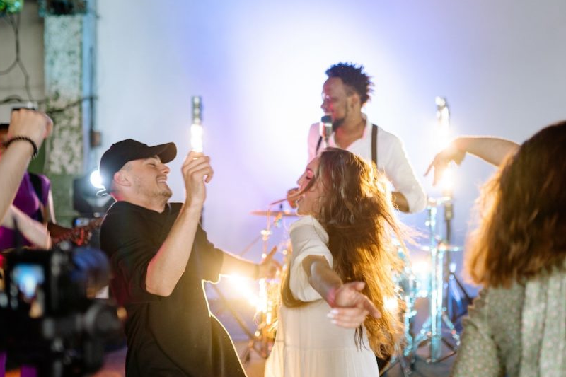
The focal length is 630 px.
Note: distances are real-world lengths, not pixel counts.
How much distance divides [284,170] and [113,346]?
2871 mm

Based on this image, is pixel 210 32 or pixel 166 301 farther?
pixel 210 32

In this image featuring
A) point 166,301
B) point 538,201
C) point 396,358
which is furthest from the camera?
point 396,358

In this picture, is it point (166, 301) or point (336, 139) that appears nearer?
point (166, 301)

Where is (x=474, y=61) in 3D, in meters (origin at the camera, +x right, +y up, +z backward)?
(2.30, 1.53, -7.64)

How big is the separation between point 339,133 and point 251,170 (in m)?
3.48

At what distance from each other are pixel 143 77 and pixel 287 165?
2.09m

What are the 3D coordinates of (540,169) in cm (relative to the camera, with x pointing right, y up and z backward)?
(61, 5, -151)

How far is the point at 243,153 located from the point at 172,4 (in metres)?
2.03

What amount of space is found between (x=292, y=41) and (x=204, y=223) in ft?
8.17

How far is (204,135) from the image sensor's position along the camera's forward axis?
25.6ft

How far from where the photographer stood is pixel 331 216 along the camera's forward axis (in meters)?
2.62

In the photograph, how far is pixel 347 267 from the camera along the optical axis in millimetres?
2512

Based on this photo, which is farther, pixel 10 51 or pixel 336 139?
pixel 10 51

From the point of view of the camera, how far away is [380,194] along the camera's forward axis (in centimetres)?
277

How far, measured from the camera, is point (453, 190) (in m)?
7.58

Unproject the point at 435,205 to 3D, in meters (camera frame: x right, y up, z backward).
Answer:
(1.30, -0.14, -5.38)

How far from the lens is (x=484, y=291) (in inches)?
60.7

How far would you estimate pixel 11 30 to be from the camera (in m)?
7.98

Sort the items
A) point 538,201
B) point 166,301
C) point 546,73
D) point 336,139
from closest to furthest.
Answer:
point 538,201 < point 166,301 < point 336,139 < point 546,73

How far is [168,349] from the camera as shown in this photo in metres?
2.44

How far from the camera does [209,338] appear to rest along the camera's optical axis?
2.56 metres

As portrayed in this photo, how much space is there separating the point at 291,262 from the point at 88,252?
0.87 meters
